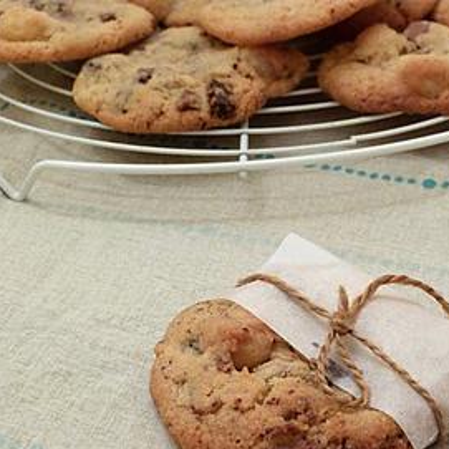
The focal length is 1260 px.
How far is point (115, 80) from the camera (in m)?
0.48
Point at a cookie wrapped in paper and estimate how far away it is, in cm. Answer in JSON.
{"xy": [307, 378], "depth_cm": 37.0}
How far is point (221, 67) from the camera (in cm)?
48.4
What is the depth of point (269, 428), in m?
0.36
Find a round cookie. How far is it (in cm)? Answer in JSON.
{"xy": [264, 406], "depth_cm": 36.2}
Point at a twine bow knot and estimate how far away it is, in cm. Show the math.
Position in the image: (347, 330)
Edges: (252, 274), (448, 426)
Apparent span = sqrt((448 - 252)^2 + (426 - 274)^2) = 248 px
Actual span ≈ 7.4 cm
Distance from the camera = focal length * actual span / apparent span = 1260 * 7.4 / 248 = 37.6 cm
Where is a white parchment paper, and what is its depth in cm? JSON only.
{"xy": [395, 333], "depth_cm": 37.9}
